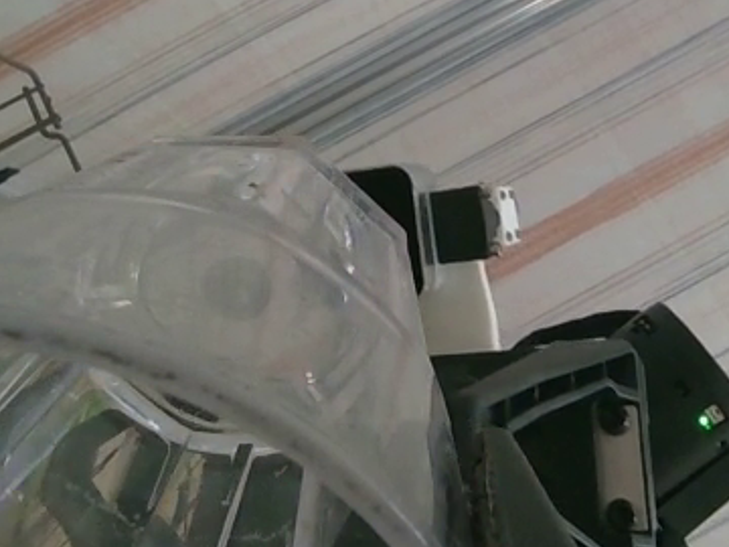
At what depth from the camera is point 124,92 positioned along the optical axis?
762mm

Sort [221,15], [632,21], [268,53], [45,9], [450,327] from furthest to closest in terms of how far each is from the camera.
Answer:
[632,21] > [268,53] > [221,15] > [45,9] > [450,327]

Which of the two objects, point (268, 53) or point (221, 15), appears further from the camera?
point (268, 53)

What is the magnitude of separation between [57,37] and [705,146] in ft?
2.122

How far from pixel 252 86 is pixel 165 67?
113mm

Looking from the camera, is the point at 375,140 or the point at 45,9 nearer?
the point at 45,9

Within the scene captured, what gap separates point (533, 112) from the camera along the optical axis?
869 millimetres

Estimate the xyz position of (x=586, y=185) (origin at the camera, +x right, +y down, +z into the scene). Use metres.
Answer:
(0.243, -0.096, 0.843)

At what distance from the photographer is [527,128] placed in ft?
2.847

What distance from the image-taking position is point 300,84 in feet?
2.872

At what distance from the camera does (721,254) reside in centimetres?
79.9

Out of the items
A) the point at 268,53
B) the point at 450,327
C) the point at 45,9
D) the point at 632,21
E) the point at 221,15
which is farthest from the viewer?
the point at 632,21

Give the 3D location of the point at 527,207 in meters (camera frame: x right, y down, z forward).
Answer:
(0.180, -0.073, 0.854)

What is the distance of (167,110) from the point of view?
816mm

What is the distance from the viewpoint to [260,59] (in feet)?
2.639

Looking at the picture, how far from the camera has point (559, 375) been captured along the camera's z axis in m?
0.177

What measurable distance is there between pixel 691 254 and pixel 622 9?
11.57 inches

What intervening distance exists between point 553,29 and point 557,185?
0.188 meters

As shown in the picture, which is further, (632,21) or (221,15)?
(632,21)

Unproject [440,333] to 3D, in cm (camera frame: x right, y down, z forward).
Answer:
(2.3, 1.8, 24.0)

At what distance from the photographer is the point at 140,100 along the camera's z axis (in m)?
0.784

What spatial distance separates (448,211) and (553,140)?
0.660 m
